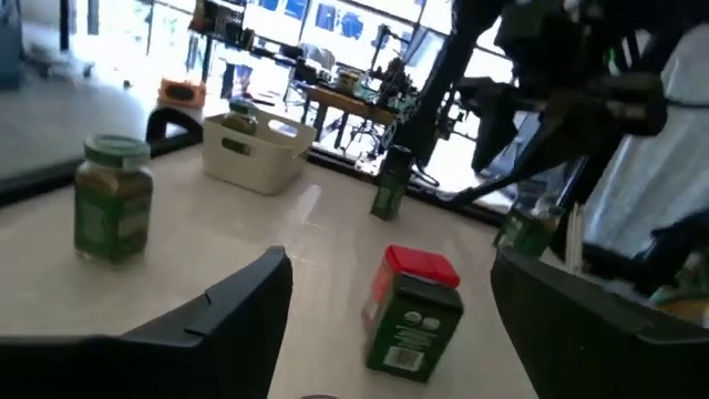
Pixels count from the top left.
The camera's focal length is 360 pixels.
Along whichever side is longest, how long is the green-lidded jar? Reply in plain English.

That's around 12.3 cm.

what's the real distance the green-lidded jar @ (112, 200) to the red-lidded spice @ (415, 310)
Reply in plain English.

About 29.0 cm.

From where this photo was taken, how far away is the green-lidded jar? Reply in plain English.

Depth: 32.5 cm.

